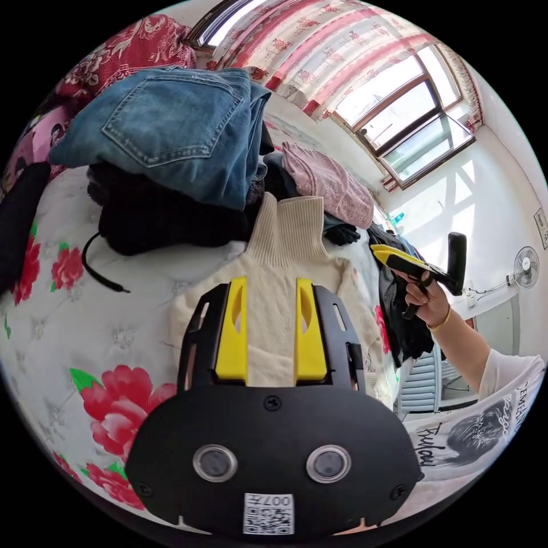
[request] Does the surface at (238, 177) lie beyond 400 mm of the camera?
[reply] no
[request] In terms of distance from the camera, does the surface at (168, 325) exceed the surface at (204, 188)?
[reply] yes
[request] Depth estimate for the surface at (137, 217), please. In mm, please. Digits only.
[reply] 182
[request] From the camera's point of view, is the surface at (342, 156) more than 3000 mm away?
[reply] no
